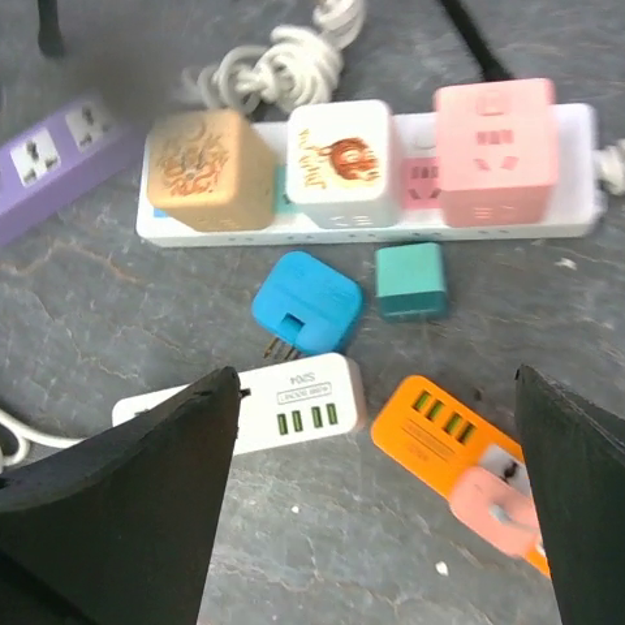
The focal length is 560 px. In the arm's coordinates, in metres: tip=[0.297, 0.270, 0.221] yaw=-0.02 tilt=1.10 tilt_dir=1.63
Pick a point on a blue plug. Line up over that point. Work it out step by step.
Blue plug: pixel (309, 300)
Going straight down, the gripper lands at: (430, 409)
Offset right in the picture ≈ -0.077 m
Offset up in the picture ≈ 0.071 m
Picture right, in the arm's axes = (cos(yaw), sin(yaw)) = (cos(-0.02), sin(-0.02)) = (1.000, -0.020)
Picture up, in the arm's axes = (-sin(yaw), cos(yaw)) = (0.020, 1.000)
Move = offset right × picture right + offset up × picture up = -0.077 × (1.000, -0.020) + 0.071 × (0.020, 1.000) = (-0.076, 0.073) m
New position = tip + move = (0.297, 0.270) + (-0.076, 0.073) = (0.221, 0.343) m
Length of the move = √((-0.076)² + 0.073²) = 0.105 m
Lined up already (within 0.02 m)? 0.105 ≥ 0.02, so no
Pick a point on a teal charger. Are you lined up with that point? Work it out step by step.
Teal charger: pixel (413, 298)
Going straight down, the gripper lands at: (430, 409)
Offset right in the picture ≈ -0.008 m
Offset up in the picture ≈ 0.067 m
Picture right, in the arm's axes = (cos(yaw), sin(yaw)) = (cos(-0.02), sin(-0.02)) = (1.000, -0.020)
Picture up, in the arm's axes = (-sin(yaw), cos(yaw)) = (0.020, 1.000)
Move = offset right × picture right + offset up × picture up = -0.008 × (1.000, -0.020) + 0.067 × (0.020, 1.000) = (-0.007, 0.067) m
New position = tip + move = (0.297, 0.270) + (-0.007, 0.067) = (0.290, 0.337) m
Length of the move = √((-0.007)² + 0.067²) = 0.067 m
Lined up (within 0.02 m)? 0.067 ≥ 0.02, so no
